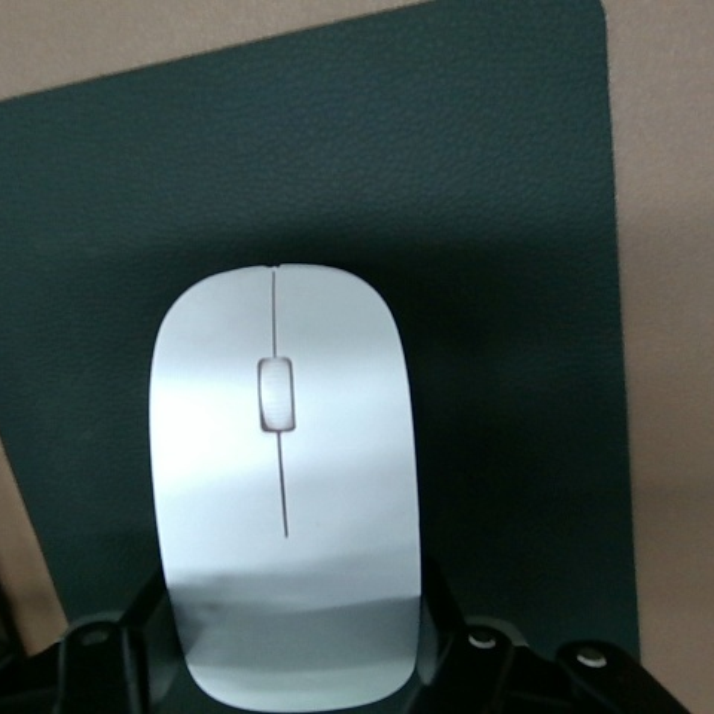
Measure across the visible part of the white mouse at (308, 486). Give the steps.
True size ≈ 5.7 cm
Edge pixels: (153, 498), (417, 479)
Size in the image = √((417 - 153)² + (498 - 479)²) = 265 px
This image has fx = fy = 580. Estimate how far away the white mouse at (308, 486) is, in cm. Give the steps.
Distance from the camera = focal length × true size / size in the image = 580 × 5.7 / 265 = 12.5 cm
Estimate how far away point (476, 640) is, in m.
0.111
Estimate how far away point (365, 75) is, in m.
0.124
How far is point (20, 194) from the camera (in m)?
0.137
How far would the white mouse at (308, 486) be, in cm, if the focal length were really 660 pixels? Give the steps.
Distance from the camera = focal length × true size / size in the image = 660 × 5.7 / 265 = 14.2 cm
